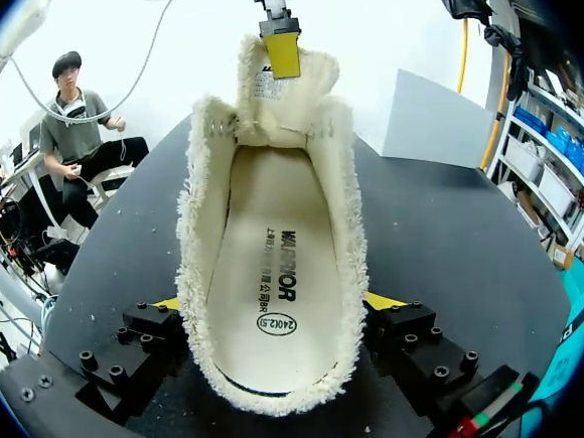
Where in the image can you see a cream insole?
(273, 272)
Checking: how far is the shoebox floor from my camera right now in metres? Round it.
I'd need a view that shows the shoebox floor, and this one doesn't.
